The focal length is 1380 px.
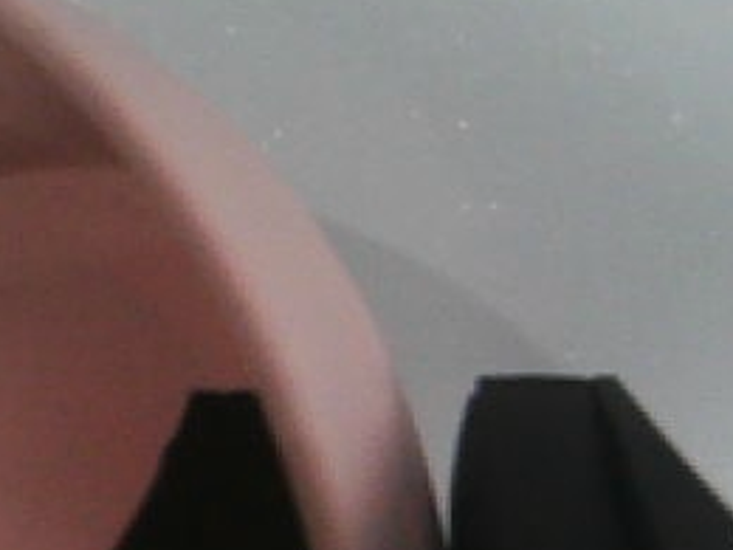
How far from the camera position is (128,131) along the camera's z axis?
141 millimetres

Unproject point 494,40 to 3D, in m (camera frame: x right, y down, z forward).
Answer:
(0.016, -0.029, 0.171)

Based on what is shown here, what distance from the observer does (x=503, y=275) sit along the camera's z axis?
0.571 feet

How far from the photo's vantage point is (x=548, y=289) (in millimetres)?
173

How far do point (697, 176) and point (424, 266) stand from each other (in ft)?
0.12

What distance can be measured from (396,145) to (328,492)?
8.3 centimetres

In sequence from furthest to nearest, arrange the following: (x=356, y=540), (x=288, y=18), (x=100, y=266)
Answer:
(x=288, y=18), (x=100, y=266), (x=356, y=540)

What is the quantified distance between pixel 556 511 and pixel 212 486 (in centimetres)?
2.4

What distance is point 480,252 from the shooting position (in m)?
0.17

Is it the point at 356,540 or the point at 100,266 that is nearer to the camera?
the point at 356,540

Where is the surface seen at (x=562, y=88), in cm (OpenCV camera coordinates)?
(2.4, -2.3, 17.0)

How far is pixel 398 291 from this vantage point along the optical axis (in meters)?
0.18

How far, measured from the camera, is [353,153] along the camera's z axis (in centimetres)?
17.5

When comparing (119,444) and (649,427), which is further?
(119,444)

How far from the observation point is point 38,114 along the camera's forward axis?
0.480 ft

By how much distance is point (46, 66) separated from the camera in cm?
14.1

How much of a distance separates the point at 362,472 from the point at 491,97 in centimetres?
8.0

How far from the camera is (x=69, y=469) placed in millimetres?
157

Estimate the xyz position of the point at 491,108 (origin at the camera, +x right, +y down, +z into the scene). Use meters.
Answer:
(0.016, -0.021, 0.172)

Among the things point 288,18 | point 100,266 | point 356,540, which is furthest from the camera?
point 288,18

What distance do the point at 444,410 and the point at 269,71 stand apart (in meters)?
0.05
